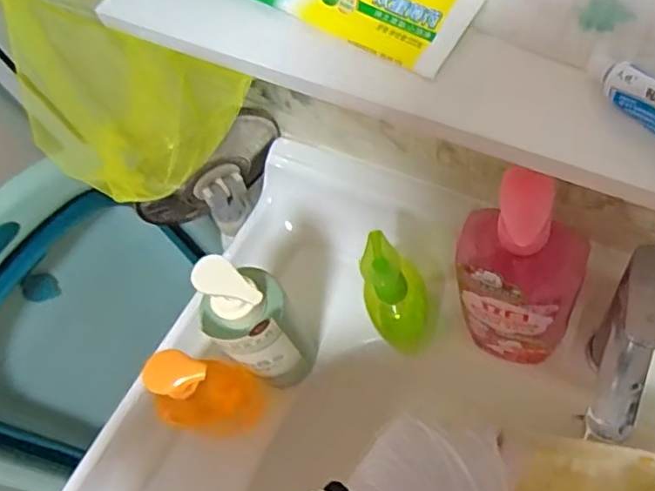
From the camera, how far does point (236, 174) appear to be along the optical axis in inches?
25.58

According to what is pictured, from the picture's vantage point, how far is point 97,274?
1014 millimetres

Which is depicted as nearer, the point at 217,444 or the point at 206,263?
the point at 206,263

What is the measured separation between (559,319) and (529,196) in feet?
0.593

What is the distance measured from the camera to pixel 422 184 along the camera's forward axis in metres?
0.593

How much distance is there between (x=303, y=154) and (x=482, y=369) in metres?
0.294

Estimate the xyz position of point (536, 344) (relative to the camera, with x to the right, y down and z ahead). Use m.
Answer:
(0.183, 0.085, 0.523)

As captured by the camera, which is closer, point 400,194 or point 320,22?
point 320,22

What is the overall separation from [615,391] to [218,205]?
0.417 metres

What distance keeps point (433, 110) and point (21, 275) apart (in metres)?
0.690

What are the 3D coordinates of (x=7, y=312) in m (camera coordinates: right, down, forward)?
(-0.394, 0.082, 0.858)

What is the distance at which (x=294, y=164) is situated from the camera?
679mm

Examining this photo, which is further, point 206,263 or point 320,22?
point 206,263

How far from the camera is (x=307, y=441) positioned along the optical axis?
0.636 m

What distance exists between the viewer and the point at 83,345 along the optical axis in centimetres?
106.8

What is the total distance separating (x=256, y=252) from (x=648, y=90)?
0.488m

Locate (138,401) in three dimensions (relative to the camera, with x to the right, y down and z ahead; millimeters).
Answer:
(-171, 145, 625)

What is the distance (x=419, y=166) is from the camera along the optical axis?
583mm

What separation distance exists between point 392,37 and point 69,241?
732mm

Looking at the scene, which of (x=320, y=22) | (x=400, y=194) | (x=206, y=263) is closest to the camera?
(x=320, y=22)

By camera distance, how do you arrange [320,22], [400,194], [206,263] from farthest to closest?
[400,194], [206,263], [320,22]

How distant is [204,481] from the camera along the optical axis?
622mm

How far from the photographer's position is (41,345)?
39.78 inches
